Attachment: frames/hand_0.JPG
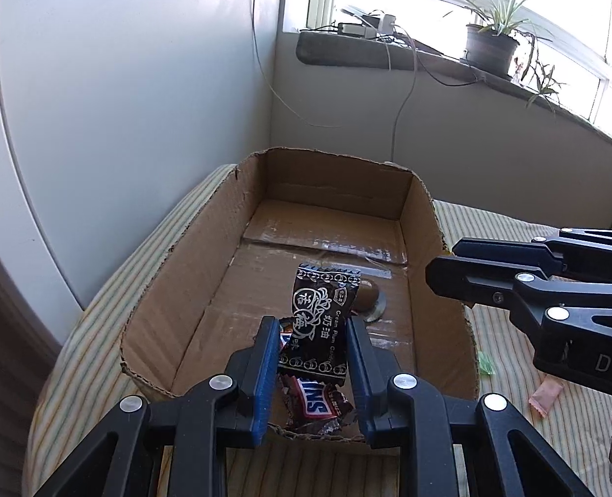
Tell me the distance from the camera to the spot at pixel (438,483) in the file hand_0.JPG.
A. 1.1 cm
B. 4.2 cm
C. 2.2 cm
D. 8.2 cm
B.
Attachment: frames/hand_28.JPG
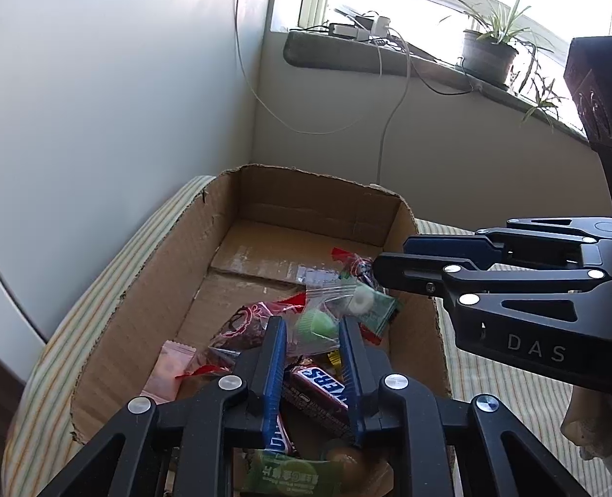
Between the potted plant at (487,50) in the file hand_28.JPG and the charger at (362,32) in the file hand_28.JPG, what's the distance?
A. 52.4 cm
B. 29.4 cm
B.
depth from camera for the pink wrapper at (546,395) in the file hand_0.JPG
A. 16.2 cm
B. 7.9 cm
A.
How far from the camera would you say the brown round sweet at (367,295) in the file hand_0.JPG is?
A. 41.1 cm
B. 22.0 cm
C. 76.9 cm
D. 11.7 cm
B.
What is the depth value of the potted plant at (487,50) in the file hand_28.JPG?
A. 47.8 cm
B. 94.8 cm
A.
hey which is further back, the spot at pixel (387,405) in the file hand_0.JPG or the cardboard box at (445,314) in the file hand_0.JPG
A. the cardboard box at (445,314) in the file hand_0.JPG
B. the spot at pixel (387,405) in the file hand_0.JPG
A.
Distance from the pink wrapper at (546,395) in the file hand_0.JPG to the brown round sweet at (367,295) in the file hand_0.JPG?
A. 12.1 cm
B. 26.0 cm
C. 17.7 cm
C.
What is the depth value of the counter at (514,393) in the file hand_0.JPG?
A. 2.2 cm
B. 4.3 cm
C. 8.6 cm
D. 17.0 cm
D.
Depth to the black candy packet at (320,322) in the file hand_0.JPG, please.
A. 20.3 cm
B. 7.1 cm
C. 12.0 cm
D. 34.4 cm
C.
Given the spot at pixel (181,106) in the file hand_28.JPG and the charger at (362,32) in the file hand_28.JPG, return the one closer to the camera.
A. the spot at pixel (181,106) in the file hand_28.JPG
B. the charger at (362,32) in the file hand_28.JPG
A.
